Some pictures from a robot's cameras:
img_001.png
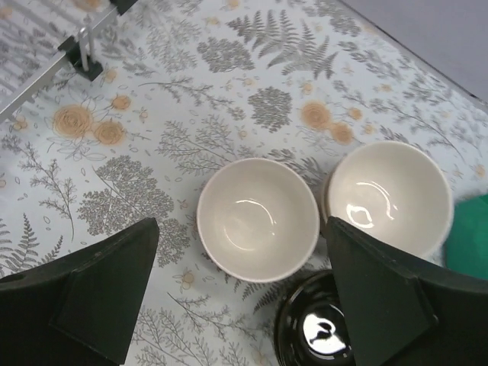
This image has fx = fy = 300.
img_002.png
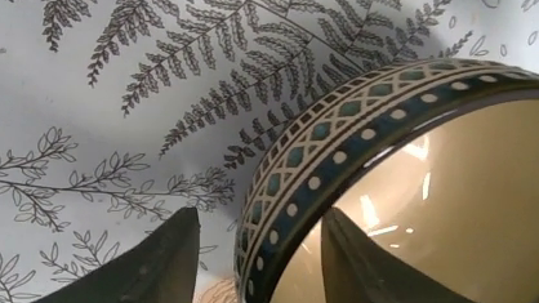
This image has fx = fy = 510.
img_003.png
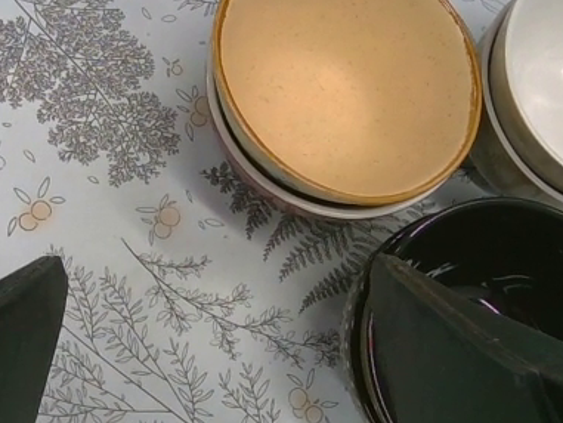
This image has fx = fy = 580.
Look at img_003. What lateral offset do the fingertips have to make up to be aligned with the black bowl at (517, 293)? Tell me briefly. 12.7cm to the right.
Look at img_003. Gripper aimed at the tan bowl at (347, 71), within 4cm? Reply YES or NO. NO.
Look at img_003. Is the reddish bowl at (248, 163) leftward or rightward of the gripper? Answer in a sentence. I'm going with right.
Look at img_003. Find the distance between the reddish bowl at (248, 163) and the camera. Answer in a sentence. It's about 22.6cm away.
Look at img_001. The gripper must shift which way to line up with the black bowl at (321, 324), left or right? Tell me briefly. Confirmed: right.
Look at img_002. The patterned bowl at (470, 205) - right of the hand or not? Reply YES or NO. YES.
